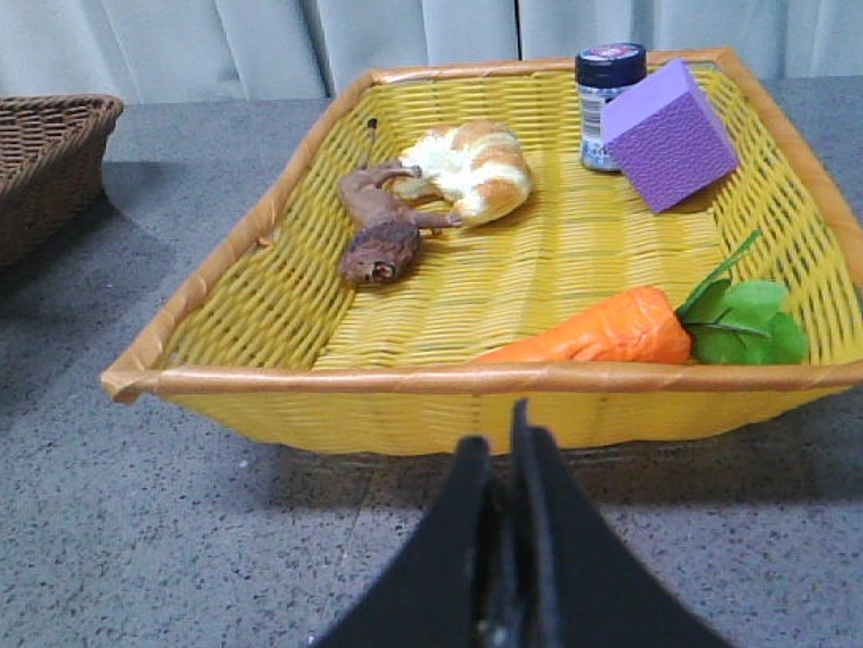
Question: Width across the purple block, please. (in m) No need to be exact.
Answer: 0.06 m

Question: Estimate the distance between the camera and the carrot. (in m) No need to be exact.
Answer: 0.33 m

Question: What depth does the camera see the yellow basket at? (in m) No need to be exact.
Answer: 0.44 m

